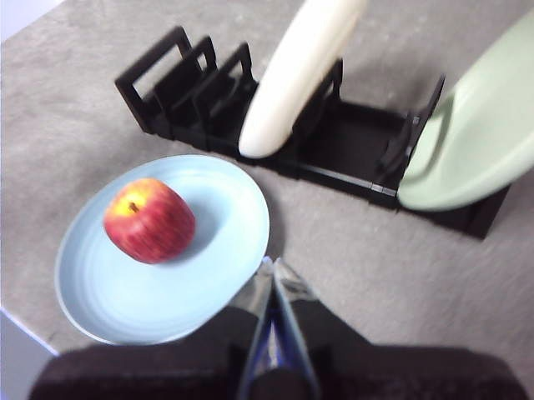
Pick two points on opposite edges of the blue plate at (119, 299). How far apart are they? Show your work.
True span ~ 19.8 cm
Opposite edges: (72, 323), (249, 176)
Apparent span = sqrt((249 - 72)**2 + (323 - 176)**2) = 230 px
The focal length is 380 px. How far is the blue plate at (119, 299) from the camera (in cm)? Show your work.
Depth = focal length * true span / apparent span = 380 * 19.8 / 230 = 32.7 cm
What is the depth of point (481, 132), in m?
0.321
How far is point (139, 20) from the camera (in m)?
0.651
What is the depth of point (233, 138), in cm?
43.4
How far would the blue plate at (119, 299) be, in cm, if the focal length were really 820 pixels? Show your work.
Depth = focal length * true span / apparent span = 820 * 19.8 / 230 = 70.6 cm
